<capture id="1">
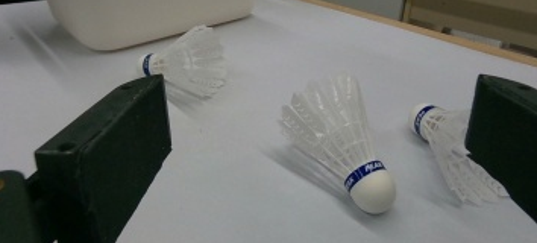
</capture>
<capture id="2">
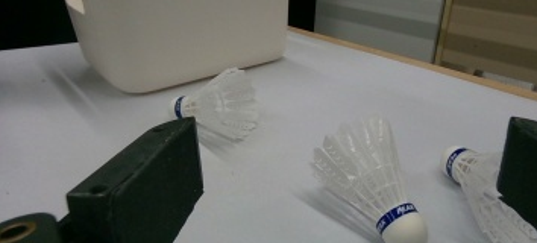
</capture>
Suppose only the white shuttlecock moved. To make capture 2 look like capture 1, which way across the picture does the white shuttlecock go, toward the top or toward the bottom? Toward the top
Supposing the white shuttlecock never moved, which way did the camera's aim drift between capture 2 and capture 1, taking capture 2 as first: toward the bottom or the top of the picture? The bottom
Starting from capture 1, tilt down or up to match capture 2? Up
